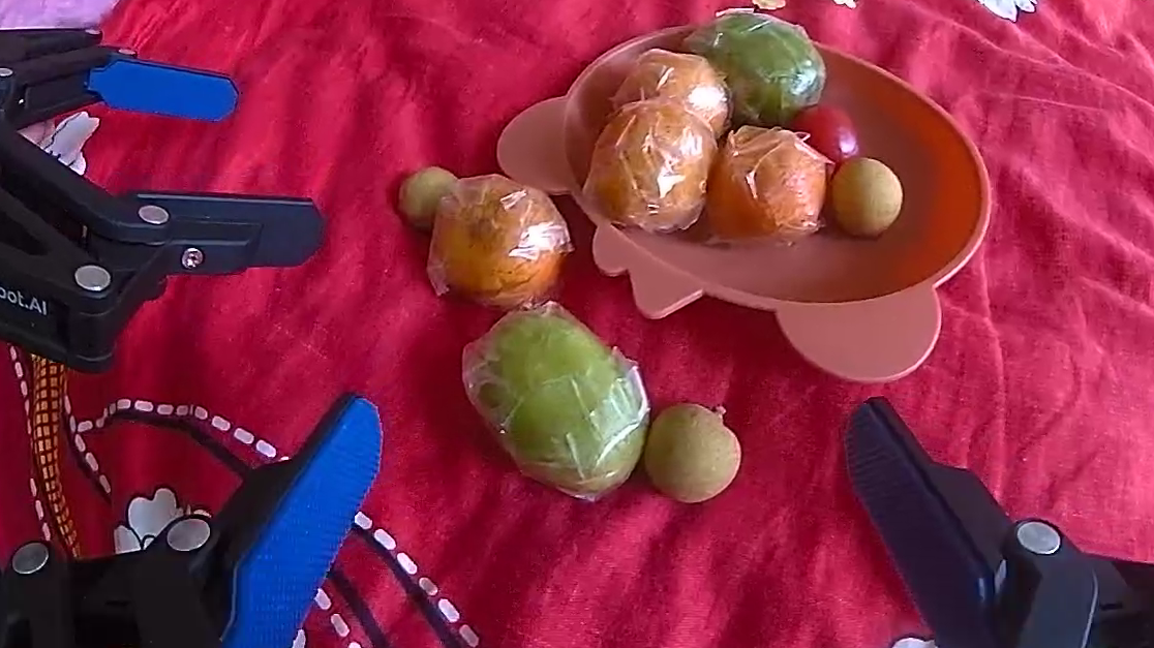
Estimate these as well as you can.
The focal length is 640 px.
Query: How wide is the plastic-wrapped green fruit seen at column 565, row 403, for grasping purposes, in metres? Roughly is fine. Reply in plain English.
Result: Around 0.04m, I'd say.
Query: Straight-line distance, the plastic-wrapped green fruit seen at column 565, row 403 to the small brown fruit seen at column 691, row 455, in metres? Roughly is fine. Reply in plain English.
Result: Straight line: 0.03m.
